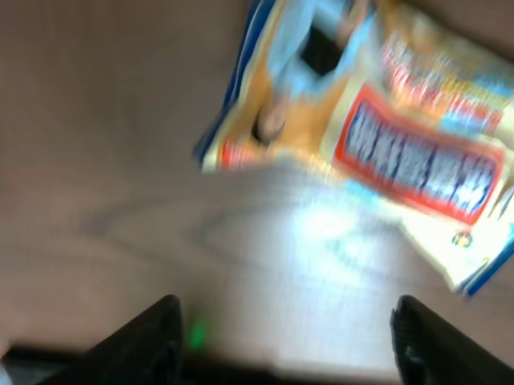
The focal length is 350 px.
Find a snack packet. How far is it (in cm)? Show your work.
Location: (369, 97)
Opposite edges: (374, 210), (456, 36)
Size in pixels = √((456 - 374)² + (210 - 36)²) = 192 px
Physical size ≈ 12.1 cm
Distance from the camera = focal length × physical size / size in pixels = 350 × 12.1 / 192 = 22.1 cm
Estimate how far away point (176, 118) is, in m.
0.240
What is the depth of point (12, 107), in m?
0.253
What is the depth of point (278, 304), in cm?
31.3
